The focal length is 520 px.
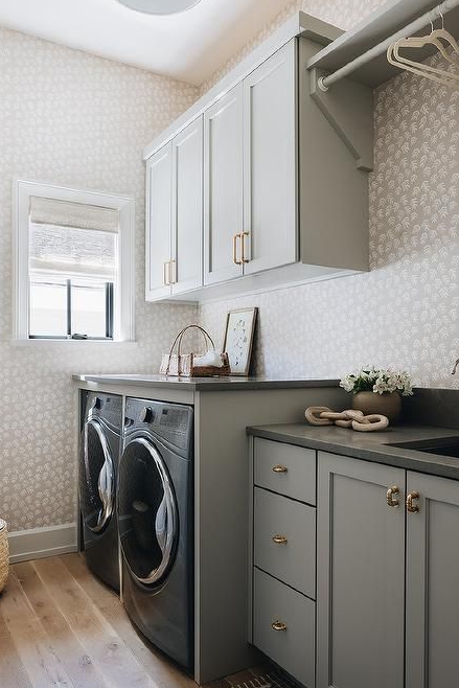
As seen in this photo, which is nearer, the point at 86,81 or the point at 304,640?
the point at 304,640

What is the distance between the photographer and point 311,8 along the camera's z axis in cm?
260

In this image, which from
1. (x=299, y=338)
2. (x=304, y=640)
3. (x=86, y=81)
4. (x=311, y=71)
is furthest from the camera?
(x=86, y=81)

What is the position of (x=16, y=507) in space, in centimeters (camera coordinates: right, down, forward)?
(-120, 92, 293)

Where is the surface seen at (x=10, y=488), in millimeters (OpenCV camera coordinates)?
(-1224, 811, 2922)

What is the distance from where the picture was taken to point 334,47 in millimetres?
1937

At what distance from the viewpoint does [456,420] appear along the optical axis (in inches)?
72.8

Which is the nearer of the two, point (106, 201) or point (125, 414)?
point (125, 414)

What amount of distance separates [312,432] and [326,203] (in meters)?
0.94

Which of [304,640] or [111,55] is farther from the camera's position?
[111,55]

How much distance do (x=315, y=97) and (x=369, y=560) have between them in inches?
66.5

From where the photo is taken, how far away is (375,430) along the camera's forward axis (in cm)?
177

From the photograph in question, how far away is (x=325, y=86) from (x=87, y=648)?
7.76 feet

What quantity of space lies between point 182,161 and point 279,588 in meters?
2.22

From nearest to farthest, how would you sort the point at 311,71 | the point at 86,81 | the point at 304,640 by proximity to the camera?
the point at 304,640 < the point at 311,71 < the point at 86,81

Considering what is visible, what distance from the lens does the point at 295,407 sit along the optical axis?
2.03m

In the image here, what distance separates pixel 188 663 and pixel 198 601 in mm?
226

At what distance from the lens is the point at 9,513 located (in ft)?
9.54

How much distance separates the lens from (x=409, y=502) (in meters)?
1.25

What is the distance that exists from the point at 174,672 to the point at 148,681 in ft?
0.31

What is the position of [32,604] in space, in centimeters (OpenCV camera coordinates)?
(-90, 119, 238)

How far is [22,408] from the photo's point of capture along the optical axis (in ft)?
9.74

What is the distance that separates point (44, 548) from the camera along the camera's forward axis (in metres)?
2.98
